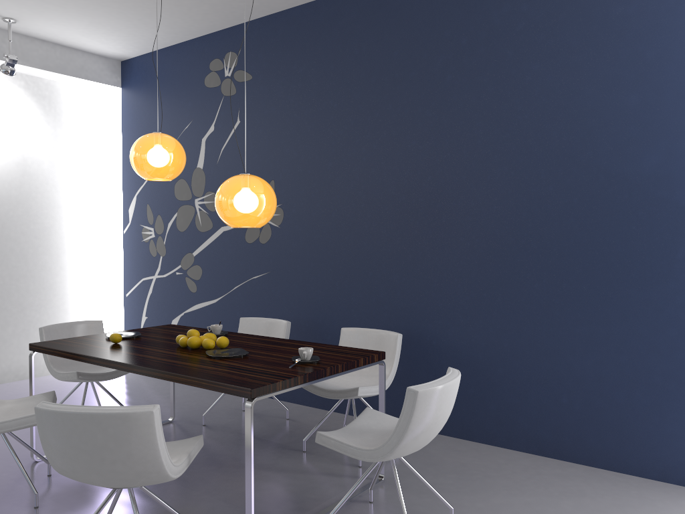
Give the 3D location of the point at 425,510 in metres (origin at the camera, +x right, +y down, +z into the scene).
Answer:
(0.44, 1.36, 3.18)

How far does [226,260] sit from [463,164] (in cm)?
261

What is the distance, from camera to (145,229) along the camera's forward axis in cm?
655

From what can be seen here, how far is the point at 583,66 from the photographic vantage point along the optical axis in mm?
3770

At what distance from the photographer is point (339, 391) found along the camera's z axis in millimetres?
3841

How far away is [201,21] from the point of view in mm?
5526

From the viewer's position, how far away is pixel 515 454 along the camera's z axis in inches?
159

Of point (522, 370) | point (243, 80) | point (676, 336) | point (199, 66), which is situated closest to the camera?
point (676, 336)

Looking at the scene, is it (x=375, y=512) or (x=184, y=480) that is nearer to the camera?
(x=375, y=512)

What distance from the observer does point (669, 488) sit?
3.46m

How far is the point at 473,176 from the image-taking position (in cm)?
424

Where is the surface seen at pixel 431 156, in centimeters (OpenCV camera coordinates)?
(67, -75, 443)

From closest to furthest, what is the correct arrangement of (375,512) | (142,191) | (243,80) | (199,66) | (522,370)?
(375,512) → (522,370) → (243,80) → (199,66) → (142,191)

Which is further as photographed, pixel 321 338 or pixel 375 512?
pixel 321 338

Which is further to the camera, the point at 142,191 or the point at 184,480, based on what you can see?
the point at 142,191

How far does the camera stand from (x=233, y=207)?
329 cm

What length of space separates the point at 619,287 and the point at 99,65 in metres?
5.73

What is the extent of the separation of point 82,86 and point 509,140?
4.96m

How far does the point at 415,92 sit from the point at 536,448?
269 cm

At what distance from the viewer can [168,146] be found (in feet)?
12.5

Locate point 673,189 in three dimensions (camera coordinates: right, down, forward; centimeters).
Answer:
(195, -39, 349)

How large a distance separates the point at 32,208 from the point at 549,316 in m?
5.29

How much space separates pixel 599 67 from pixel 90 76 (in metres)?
5.20
